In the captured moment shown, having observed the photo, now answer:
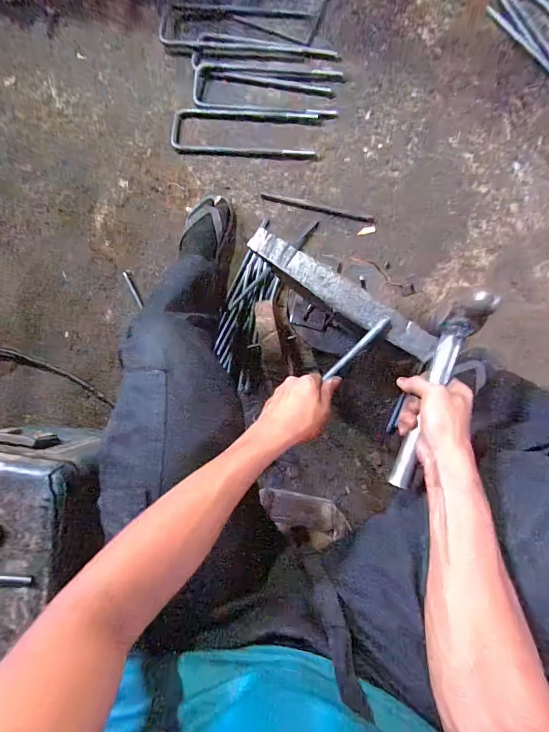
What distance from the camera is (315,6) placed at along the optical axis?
0.945m

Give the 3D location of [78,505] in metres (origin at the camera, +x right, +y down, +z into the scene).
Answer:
(-0.294, 0.210, 0.564)

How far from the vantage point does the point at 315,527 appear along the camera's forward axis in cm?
74.5

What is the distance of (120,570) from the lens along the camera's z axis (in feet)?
0.973

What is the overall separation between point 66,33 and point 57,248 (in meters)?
0.606

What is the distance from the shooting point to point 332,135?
93.6cm

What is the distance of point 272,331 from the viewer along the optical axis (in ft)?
2.385

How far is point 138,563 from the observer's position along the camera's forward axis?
306 mm

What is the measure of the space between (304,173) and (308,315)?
1.459 ft

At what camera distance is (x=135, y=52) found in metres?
0.994

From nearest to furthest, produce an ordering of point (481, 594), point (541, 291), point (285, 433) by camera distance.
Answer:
point (481, 594)
point (285, 433)
point (541, 291)

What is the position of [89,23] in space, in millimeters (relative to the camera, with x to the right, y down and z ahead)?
(-499, -924, 1013)

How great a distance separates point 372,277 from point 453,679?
0.568 m

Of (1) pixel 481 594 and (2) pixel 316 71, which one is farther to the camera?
(2) pixel 316 71

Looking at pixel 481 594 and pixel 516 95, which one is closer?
pixel 481 594

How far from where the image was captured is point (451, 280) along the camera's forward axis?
0.885m

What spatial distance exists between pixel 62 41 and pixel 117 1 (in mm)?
182

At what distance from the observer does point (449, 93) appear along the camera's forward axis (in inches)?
36.74

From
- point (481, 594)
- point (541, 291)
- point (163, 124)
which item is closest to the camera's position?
point (481, 594)

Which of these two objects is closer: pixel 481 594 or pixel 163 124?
pixel 481 594

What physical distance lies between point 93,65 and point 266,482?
118.2cm

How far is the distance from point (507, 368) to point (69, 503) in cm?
91.9

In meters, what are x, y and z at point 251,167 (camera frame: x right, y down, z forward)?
(-0.057, -0.496, 0.940)
